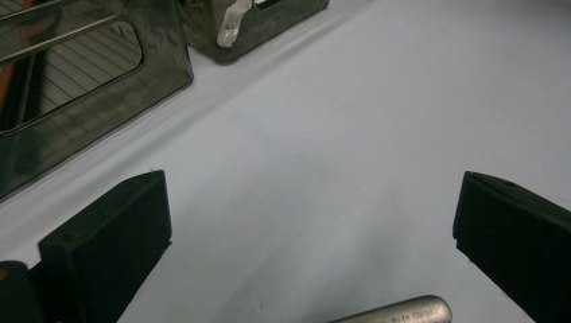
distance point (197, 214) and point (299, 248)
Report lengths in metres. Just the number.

0.055

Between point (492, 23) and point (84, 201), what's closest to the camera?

point (84, 201)

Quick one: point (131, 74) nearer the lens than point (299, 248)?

No

